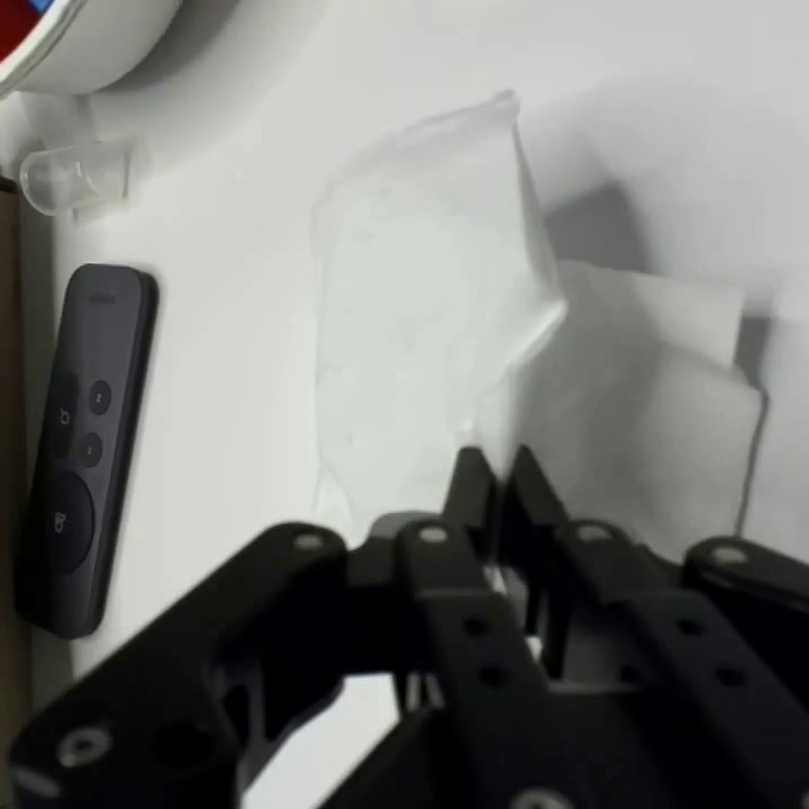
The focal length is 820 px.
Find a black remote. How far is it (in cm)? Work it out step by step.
Location: (112, 296)
Edges: (52, 632), (118, 266)
Size in pixels = √((118 − 52)² + (632 − 266)²) = 372 px
Actual size ≈ 13.9 cm
Depth = focal length × actual size / size in pixels = 820 × 13.9 / 372 = 30.6 cm
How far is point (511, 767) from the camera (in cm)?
7.3
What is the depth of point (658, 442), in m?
0.178
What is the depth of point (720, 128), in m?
0.190
